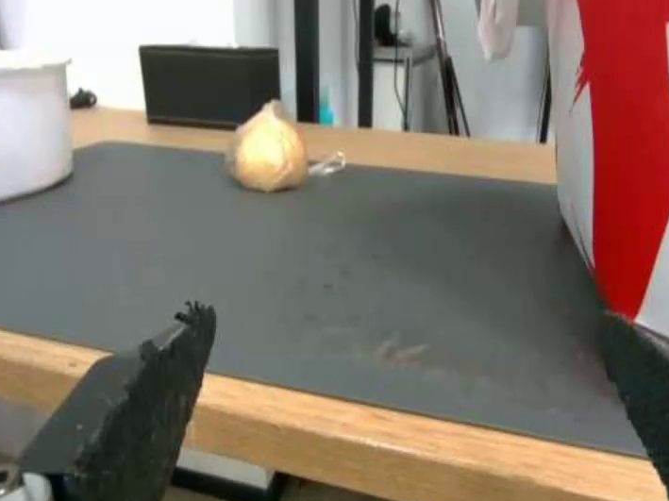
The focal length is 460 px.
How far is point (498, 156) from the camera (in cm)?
66.8
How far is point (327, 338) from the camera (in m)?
0.28
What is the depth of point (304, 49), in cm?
95.6
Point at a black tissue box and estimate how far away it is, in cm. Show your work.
Location: (194, 84)
Endpoints: (143, 85), (279, 89)
Size in pixels = √((279 - 143)² + (89 - 85)²) = 136 px
Actual size ≈ 22.7 cm
Depth = focal length × actual size / size in pixels = 460 × 22.7 / 136 = 76.8 cm
